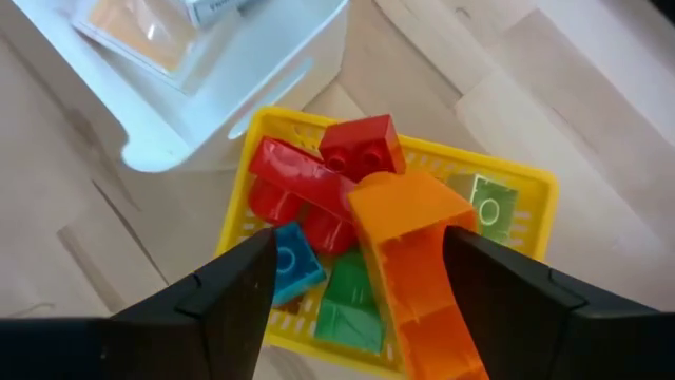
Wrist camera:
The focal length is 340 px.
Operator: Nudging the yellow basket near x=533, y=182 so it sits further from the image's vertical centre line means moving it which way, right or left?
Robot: right
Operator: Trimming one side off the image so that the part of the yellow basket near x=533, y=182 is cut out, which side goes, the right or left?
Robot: right
